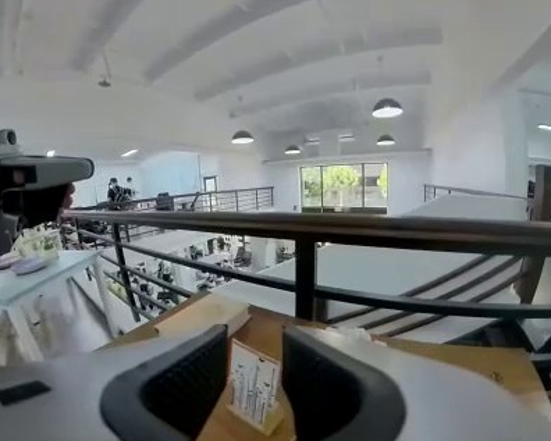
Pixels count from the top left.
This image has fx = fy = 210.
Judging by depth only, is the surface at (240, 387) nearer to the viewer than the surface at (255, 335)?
Yes
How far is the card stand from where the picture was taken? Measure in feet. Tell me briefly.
The depth of the card stand is 0.9 feet.
